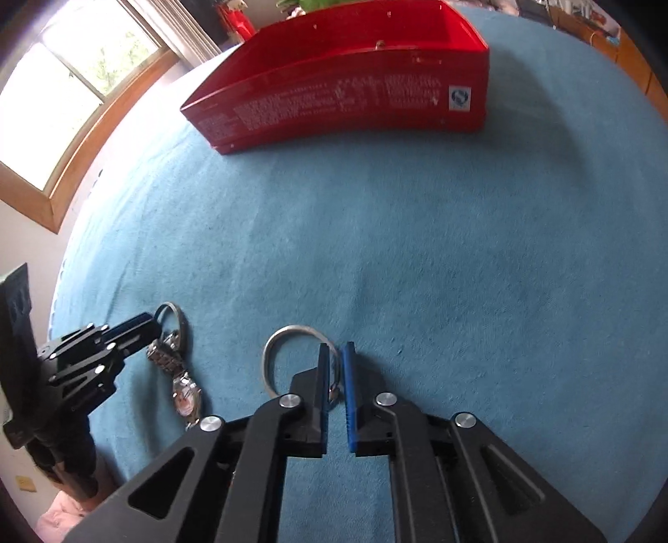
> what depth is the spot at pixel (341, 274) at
It's 13.9cm away.
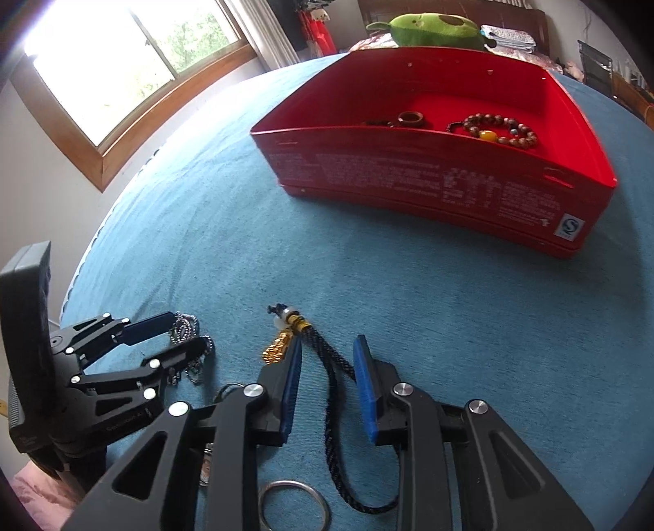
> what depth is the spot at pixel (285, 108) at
It's 18.2cm away.
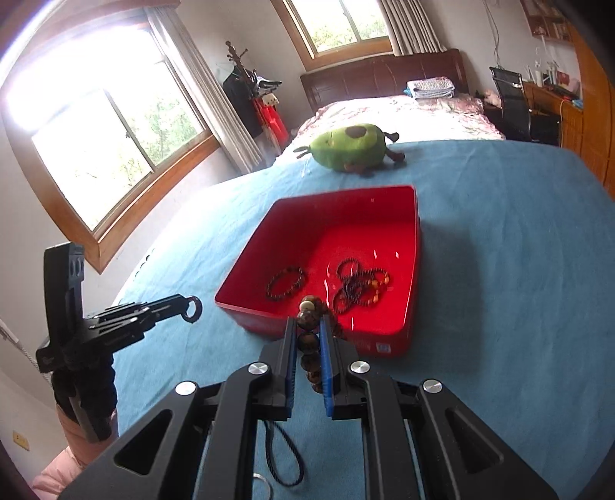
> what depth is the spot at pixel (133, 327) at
It's 15.1cm away.
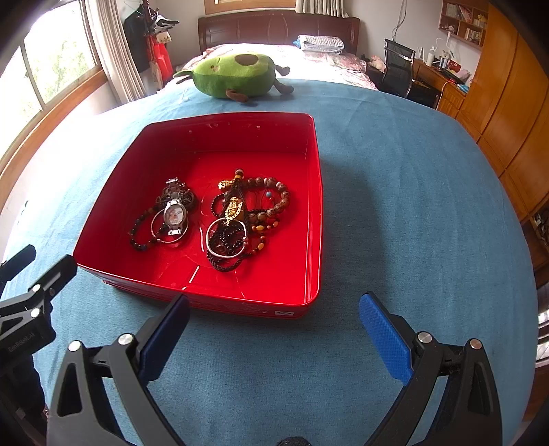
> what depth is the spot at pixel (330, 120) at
It's 33.6cm away.
